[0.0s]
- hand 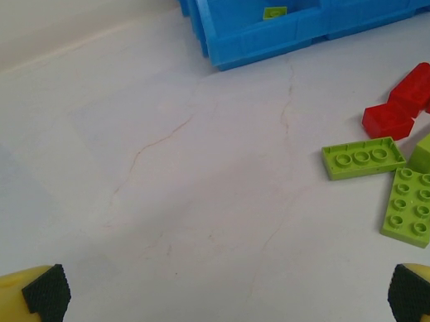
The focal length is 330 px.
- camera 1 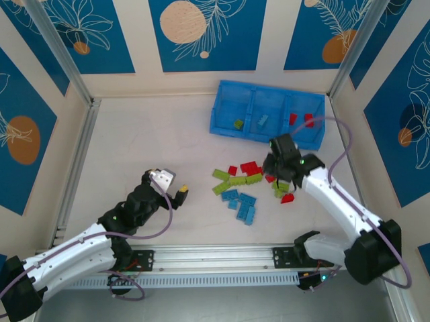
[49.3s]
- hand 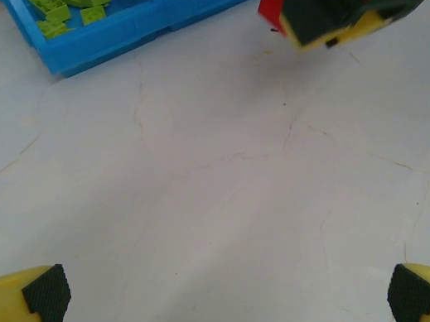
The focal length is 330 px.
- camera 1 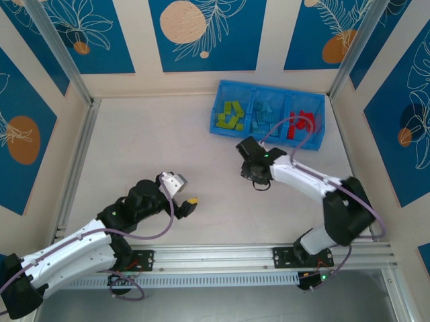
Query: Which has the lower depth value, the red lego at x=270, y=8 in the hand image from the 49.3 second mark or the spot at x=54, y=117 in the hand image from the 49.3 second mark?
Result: red lego at x=270, y=8 in the hand image from the 49.3 second mark
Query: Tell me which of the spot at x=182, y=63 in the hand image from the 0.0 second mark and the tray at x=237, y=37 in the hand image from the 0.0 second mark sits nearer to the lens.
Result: tray at x=237, y=37 in the hand image from the 0.0 second mark
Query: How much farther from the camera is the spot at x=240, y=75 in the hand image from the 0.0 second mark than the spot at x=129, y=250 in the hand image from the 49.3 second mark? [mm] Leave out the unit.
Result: 145
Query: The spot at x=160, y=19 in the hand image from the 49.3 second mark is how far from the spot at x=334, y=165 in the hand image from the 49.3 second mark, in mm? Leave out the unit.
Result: 270
